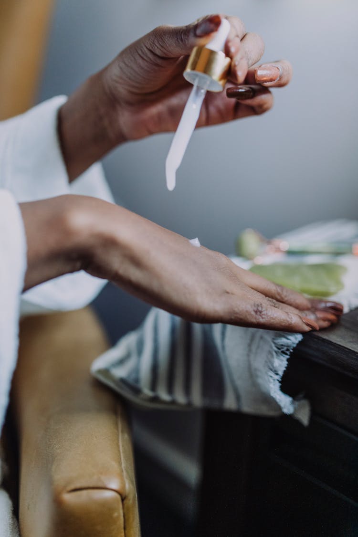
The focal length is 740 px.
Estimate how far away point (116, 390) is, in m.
0.550
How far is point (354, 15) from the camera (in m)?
0.607
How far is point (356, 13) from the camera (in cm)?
60.2
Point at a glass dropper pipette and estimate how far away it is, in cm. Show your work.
Position in the image: (197, 94)
Edge pixels: (167, 186), (225, 18)
Size in the image = √((225 - 167)² + (186 - 18)²) = 178 px
Actual size ≈ 10.0 cm
Distance from the camera = focal length · actual size / size in the image = 740 · 10.0 / 178 = 41.6 cm
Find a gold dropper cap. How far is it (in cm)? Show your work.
Position in the image: (207, 68)
Edge pixels: (189, 57), (226, 80)
Size in the image = √((226 - 189)² + (80 - 57)²) = 44 px
Actual size ≈ 2.4 cm
Distance from the camera = focal length · actual size / size in the image = 740 · 2.4 / 44 = 40.4 cm
